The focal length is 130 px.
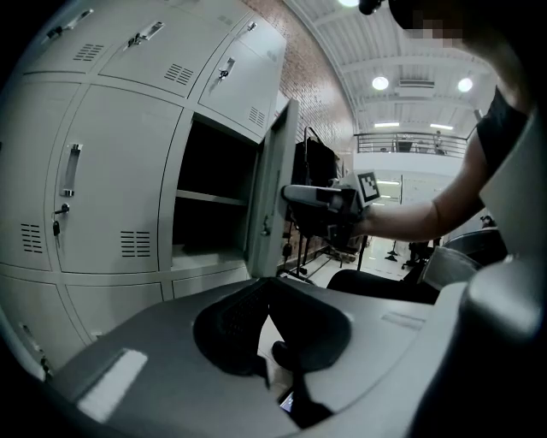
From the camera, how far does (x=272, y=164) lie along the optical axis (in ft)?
0.785

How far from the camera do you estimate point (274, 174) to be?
224mm

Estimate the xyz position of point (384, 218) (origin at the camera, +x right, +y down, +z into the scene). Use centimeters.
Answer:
(21.1, 0.1, 20.4)

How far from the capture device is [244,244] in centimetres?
45.6

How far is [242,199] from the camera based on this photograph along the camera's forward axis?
467mm

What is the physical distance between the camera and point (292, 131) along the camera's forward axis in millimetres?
181

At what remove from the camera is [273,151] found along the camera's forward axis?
0.237 meters

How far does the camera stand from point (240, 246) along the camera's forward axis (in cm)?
48.4

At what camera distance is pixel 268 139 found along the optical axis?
27.6 cm

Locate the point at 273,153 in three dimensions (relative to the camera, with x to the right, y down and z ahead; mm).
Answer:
(-1, -126, 236)
